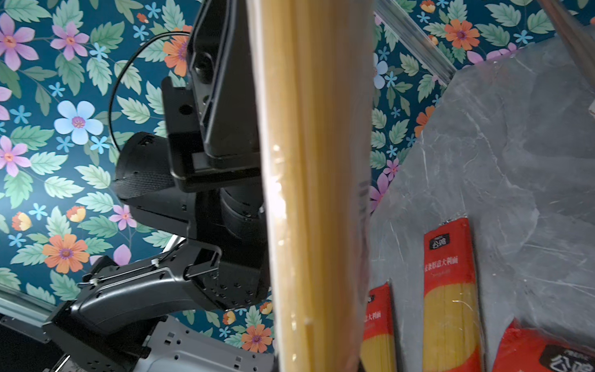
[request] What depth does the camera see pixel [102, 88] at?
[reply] 25.0 in
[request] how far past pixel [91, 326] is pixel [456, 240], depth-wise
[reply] 3.3 in
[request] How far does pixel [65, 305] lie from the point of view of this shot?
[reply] 13.4 in
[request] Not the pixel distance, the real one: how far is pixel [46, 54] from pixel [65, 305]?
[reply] 20.8 in
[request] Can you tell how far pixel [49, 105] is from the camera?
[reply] 24.3 in
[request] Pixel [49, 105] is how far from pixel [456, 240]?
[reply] 33.0 in
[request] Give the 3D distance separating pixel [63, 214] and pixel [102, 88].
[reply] 10.9 in
